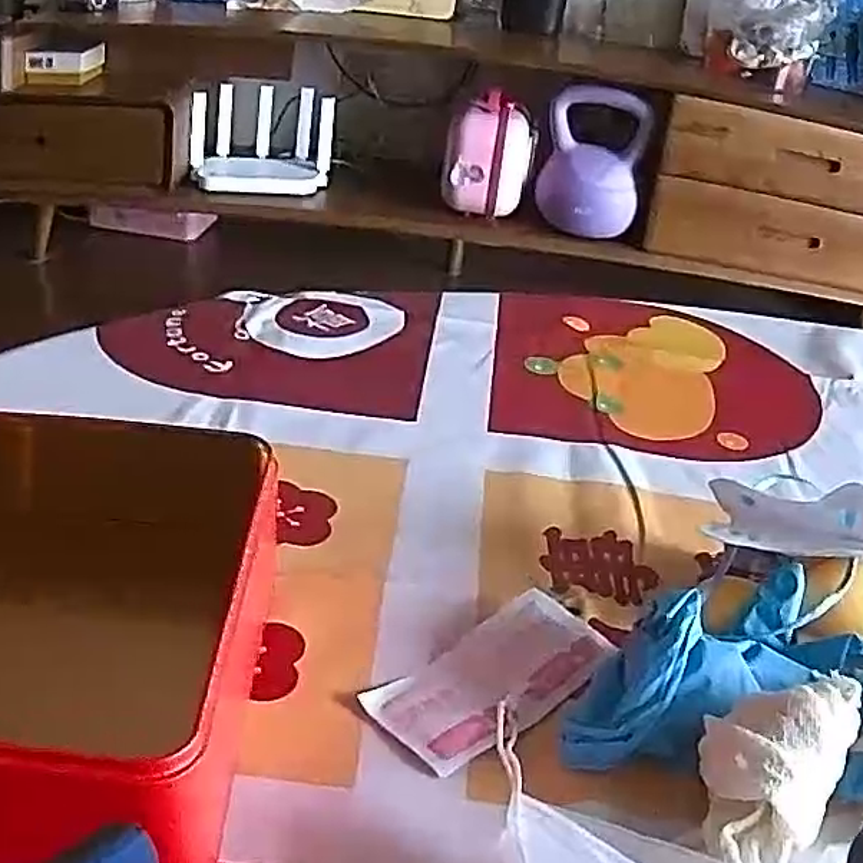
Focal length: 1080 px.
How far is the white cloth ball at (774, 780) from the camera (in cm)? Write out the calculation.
True span ≈ 4.9 cm
Edge pixels: (698, 751), (829, 802)
Span in pixels = √((829 − 698)² + (802 − 751)²) = 141 px
Distance from the camera = focal length × true span / span in pixels = 1080 × 4.9 / 141 = 37.5 cm
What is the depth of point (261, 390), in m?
0.59
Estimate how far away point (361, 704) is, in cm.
40.2
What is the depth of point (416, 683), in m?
0.41
